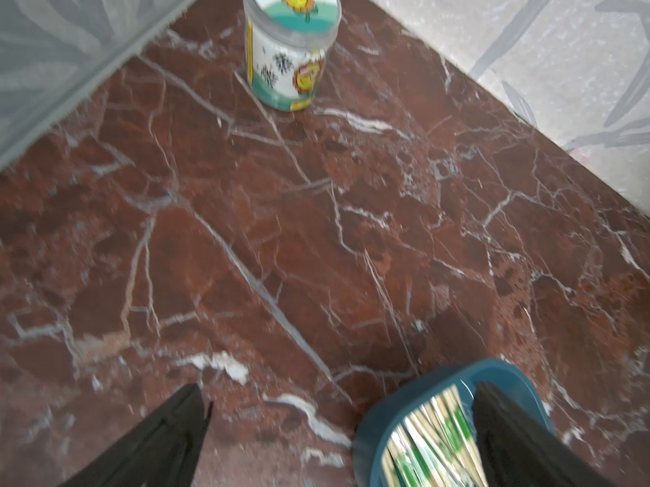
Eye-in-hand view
What's the straight distance from the spot at pixel <171, 168> over to the chopsticks at pixel <428, 439>? Answer in mm. Reply in plain English. Answer: I get 324 millimeters.
What's the straight distance from the spot at pixel <69, 356> over to the spot at pixel <137, 381>? Answer in mm. Reply in plain English. Answer: I get 48 millimeters.
What's the straight distance from the spot at pixel <352, 36> over to the spot at pixel <499, 247>? Answer in mm. Reply in plain English. Answer: I get 318 millimeters.
What's the straight distance from the spot at pixel <583, 101> over to the spot at pixel <206, 34>? Answer in mm. Reply in plain English. Answer: I get 519 millimeters.
Looking at this photo, what's the depth of the chopsticks at pixel <428, 439>? Answer in mm. Reply in plain English. Answer: Estimated at 241 millimeters.
